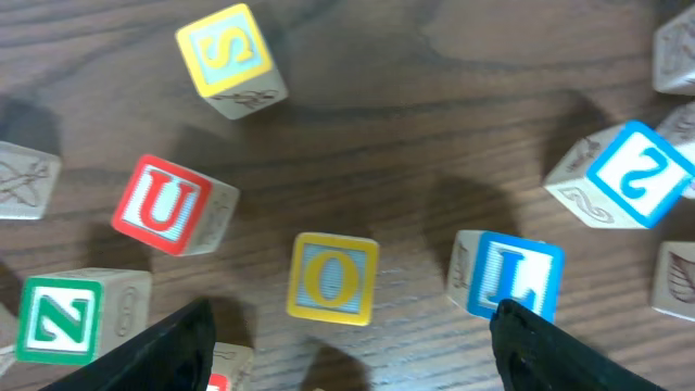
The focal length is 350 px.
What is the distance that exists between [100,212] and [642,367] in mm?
247

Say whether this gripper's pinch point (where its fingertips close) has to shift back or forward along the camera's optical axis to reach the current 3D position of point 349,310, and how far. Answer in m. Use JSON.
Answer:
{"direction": "forward", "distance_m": 0.028}

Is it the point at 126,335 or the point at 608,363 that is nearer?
the point at 608,363

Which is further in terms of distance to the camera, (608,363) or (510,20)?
(510,20)

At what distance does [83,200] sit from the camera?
161mm

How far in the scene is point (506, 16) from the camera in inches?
6.48

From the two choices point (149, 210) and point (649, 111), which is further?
point (649, 111)

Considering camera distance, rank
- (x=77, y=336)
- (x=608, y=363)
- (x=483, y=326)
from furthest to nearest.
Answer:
(x=483, y=326) → (x=77, y=336) → (x=608, y=363)

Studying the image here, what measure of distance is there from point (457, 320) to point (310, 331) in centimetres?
6.4

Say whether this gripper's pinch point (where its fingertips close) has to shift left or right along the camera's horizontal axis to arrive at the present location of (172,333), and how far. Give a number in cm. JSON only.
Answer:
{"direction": "left", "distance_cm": 3.7}

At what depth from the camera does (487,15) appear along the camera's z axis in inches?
6.49

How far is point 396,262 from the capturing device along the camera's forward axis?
0.507 feet

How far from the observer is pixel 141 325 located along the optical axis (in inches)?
5.92

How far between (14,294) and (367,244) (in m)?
0.162

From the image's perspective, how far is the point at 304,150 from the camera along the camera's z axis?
16.0 cm

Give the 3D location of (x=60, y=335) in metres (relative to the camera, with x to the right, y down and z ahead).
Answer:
(-0.104, 0.050, 0.125)

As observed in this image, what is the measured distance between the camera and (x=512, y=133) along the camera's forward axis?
0.159 metres

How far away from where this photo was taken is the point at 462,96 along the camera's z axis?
0.529ft

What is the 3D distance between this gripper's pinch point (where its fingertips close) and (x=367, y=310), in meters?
0.030

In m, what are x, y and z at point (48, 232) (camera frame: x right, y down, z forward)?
(-0.138, 0.017, 0.160)

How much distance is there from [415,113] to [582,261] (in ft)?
0.321

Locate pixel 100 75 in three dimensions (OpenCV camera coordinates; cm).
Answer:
(-11.9, -5.8, 16.7)

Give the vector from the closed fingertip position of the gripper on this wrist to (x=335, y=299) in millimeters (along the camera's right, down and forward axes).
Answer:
(-4, 3, 29)

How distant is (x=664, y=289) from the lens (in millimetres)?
146

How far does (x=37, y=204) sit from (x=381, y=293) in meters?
0.158

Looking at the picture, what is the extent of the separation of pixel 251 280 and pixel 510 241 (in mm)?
107

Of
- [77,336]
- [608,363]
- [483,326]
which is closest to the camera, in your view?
[608,363]
